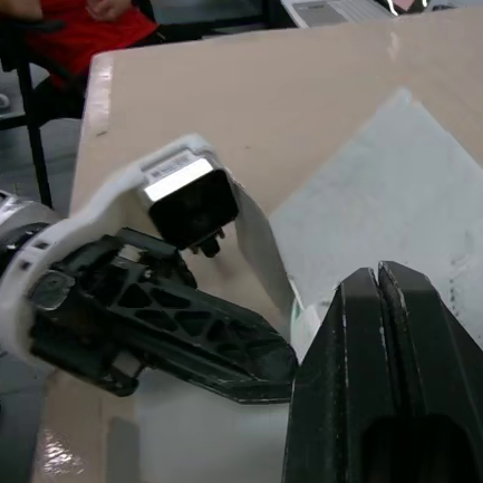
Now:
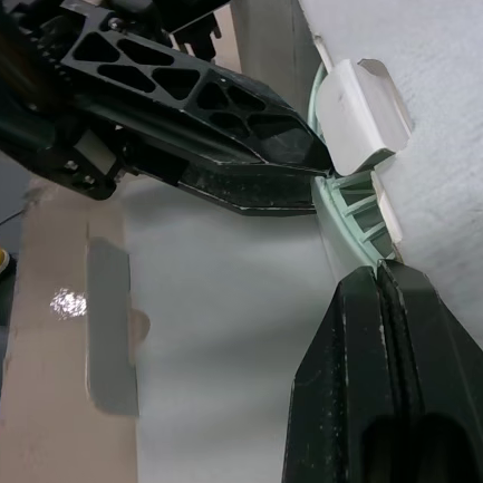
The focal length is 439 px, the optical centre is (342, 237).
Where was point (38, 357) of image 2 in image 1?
out of view
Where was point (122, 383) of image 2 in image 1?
out of view
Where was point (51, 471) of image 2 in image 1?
out of view
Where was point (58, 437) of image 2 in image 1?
out of view
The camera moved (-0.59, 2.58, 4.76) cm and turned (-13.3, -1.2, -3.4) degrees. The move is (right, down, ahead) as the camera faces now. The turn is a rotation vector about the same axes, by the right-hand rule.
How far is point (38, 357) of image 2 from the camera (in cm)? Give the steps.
Same point in image 1: out of view, so can't triangulate
Depth: about 16.1 cm
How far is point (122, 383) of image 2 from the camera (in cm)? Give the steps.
Same point in image 1: out of view, so can't triangulate
Depth: about 15.6 cm
